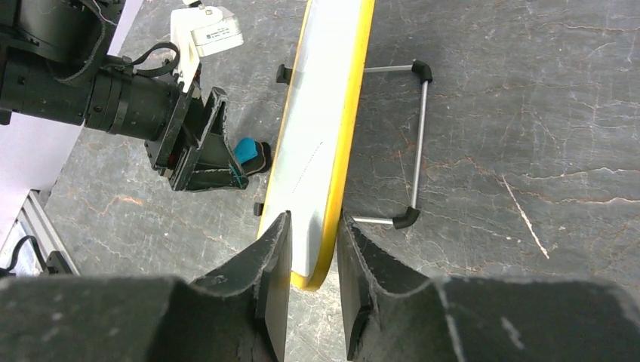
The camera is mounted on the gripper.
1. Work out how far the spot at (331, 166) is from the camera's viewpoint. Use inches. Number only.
5.6
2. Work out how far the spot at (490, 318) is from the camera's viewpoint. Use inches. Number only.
1.2
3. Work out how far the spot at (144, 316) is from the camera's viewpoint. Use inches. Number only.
1.3
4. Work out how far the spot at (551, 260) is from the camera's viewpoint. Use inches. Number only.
9.2
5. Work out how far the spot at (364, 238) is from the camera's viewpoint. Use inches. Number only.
4.3
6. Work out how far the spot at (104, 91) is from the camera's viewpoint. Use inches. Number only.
9.9
